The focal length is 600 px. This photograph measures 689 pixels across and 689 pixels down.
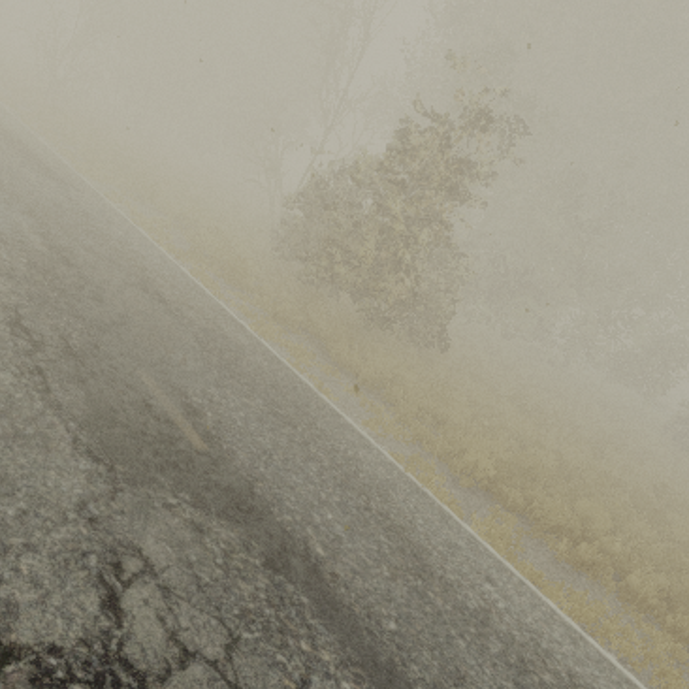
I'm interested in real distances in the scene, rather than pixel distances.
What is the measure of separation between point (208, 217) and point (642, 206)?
18.9 metres

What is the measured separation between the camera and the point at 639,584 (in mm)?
8885

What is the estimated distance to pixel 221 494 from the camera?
17.1 ft

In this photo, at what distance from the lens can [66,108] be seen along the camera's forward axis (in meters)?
28.3

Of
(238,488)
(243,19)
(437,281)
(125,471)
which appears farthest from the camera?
(243,19)

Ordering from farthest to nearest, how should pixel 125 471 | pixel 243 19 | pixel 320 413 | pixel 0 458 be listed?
pixel 243 19
pixel 320 413
pixel 125 471
pixel 0 458

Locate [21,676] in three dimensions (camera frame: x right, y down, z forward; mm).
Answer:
(-1673, 1723, 2703)

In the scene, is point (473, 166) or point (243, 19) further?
point (243, 19)

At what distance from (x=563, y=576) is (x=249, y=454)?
5.01 metres

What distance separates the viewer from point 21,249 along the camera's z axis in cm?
834

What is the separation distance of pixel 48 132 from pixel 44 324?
1647 cm

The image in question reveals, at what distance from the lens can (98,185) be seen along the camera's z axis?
1711 cm

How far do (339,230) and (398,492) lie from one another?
730 cm

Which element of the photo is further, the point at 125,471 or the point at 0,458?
the point at 125,471

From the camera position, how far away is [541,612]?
261 inches

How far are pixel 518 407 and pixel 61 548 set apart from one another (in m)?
15.3

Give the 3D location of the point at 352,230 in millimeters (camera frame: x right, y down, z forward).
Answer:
(71, -2488, 14601)

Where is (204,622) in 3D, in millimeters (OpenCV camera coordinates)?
(-932, 1852, 3689)

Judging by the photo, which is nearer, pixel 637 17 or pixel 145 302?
pixel 145 302

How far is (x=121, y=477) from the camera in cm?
467

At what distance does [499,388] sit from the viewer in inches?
727

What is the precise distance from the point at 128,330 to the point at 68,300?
2.80ft
